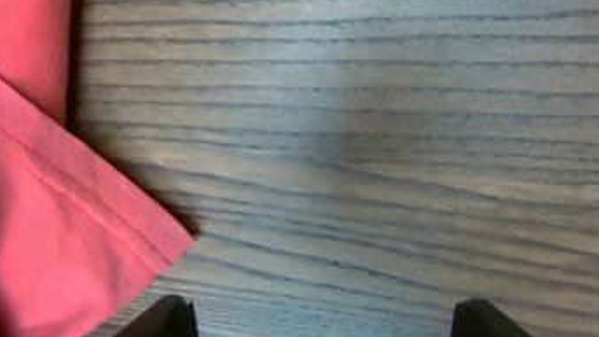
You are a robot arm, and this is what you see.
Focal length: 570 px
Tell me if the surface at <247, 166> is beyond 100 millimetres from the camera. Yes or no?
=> Yes.
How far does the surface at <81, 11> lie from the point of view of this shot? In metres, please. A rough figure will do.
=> 0.21 metres.
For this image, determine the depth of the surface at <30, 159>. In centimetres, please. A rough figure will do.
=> 19 centimetres.
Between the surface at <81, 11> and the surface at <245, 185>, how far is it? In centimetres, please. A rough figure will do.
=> 9 centimetres.
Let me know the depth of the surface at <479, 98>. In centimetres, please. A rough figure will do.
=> 19 centimetres.
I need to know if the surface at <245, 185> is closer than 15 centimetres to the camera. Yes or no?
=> No.
